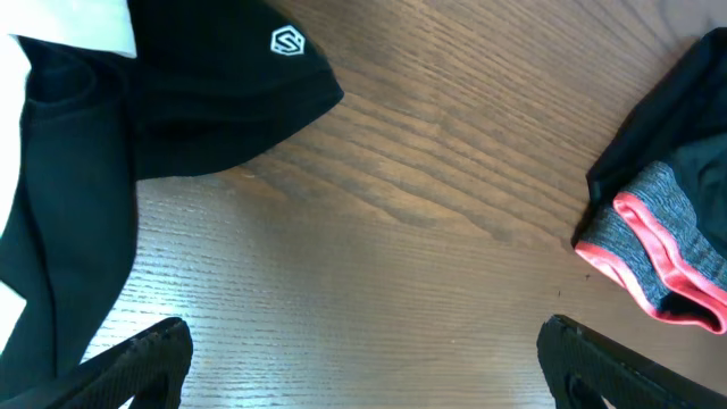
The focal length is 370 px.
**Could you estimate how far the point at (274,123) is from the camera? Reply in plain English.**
Somewhere near 19.4 cm.

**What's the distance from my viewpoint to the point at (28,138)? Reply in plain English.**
Around 14.5 cm.

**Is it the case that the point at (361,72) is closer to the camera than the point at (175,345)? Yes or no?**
No

